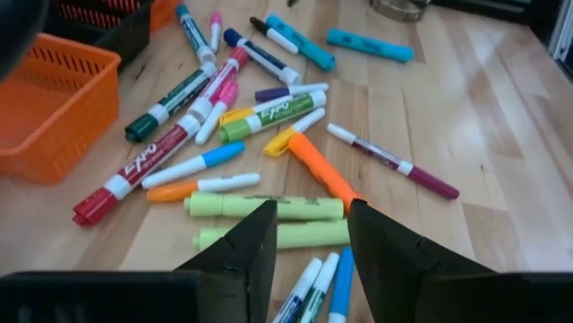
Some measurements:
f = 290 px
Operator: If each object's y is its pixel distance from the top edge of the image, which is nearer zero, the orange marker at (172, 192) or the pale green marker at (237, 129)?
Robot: the pale green marker
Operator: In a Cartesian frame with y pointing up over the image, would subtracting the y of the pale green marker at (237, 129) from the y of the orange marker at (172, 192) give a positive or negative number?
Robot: negative
